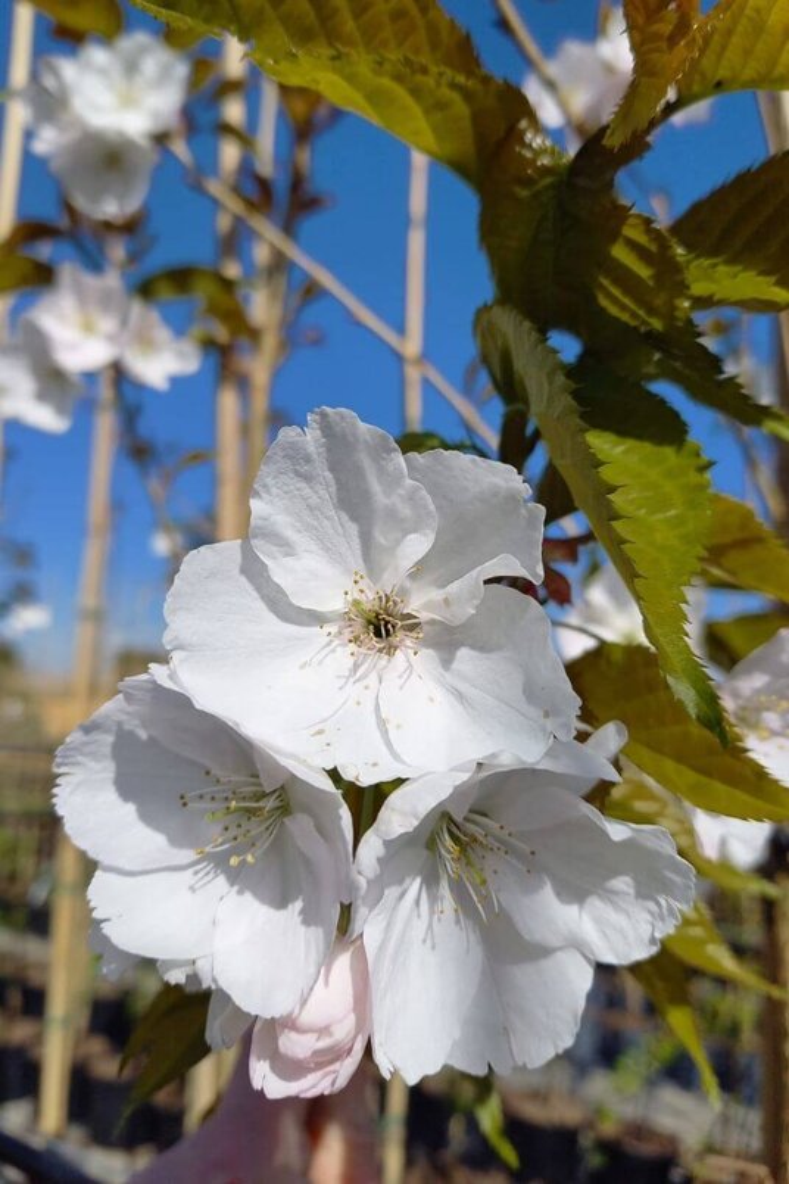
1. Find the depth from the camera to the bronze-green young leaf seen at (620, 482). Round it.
17 centimeters
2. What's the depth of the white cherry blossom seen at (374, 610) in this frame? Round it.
18 centimeters
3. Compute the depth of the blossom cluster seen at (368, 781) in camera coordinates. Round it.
16 centimeters
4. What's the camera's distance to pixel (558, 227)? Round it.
18 centimeters
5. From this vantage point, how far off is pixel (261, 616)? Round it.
17 centimeters
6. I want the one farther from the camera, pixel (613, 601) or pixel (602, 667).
pixel (613, 601)
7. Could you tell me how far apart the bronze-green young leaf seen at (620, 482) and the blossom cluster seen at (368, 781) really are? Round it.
5 centimeters
